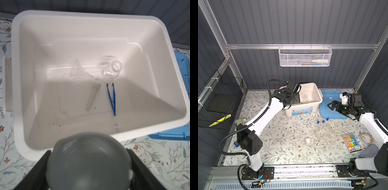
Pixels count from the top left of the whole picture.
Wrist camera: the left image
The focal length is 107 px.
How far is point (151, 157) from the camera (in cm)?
36.0
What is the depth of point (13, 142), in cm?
29.3
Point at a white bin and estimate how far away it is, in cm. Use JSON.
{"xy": [15, 82], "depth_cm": 16.2}
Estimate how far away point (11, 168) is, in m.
0.28
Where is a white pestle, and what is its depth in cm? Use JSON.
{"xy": [93, 93], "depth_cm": 36.1}
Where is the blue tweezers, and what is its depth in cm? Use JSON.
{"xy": [114, 102], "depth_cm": 36.6}
